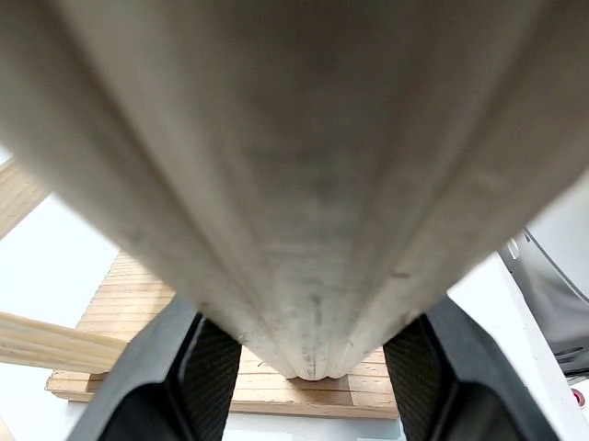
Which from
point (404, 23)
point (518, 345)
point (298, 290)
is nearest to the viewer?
point (404, 23)

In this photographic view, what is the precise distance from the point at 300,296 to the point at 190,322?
2.7 cm

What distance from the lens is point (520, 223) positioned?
4.1 centimetres

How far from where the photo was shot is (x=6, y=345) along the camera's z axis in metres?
0.129

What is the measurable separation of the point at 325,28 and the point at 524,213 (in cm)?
3.6

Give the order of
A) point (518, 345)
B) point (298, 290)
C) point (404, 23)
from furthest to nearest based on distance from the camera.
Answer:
point (518, 345), point (298, 290), point (404, 23)

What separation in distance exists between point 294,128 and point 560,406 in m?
0.232

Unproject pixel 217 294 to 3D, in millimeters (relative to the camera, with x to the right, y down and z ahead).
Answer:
(-17, 11, 56)

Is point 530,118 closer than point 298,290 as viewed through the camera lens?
Yes

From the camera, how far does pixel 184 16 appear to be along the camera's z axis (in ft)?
0.084

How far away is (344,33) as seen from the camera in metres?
0.025

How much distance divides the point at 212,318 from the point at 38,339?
0.457 ft

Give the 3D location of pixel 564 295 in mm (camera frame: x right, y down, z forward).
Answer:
(189, 41, 201)

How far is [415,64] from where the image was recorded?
0.086ft

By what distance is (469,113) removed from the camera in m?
0.029

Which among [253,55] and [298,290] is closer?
[253,55]

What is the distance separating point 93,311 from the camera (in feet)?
0.702

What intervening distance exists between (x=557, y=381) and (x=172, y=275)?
0.766ft

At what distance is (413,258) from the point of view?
0.147 feet

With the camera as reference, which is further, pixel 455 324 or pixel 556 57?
pixel 455 324

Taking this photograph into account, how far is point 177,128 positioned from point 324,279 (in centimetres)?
3.2

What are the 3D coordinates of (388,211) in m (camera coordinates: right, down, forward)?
(0.011, -0.004, 0.037)

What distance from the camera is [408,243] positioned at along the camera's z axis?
0.042m
